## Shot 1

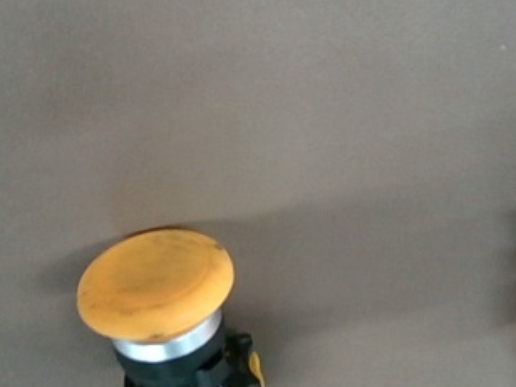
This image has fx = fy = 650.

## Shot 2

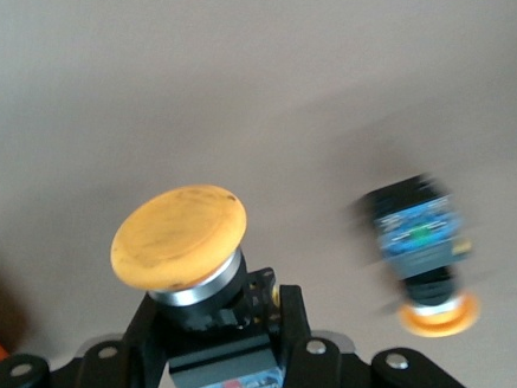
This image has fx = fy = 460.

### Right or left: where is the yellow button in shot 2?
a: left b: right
a: left

